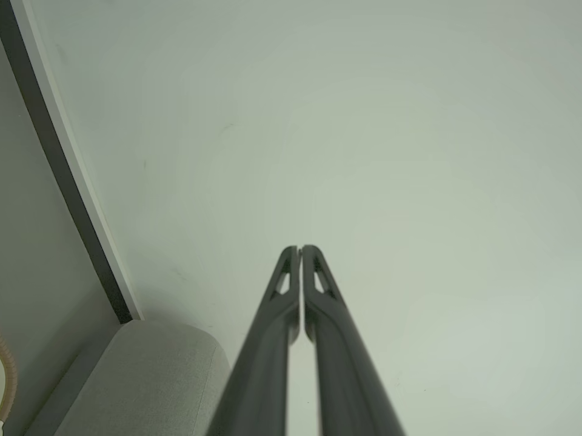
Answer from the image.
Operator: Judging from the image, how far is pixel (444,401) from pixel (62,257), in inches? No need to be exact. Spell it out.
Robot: forty-three inches
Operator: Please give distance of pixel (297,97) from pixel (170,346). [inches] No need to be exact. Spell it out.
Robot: twenty-one inches
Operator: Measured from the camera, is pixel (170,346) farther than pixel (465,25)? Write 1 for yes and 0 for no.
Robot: 1
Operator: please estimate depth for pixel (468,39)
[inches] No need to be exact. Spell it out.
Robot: seventeen inches
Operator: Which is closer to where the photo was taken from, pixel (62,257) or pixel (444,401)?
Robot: pixel (62,257)
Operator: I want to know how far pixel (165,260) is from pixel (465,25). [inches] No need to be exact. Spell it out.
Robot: twenty-nine inches
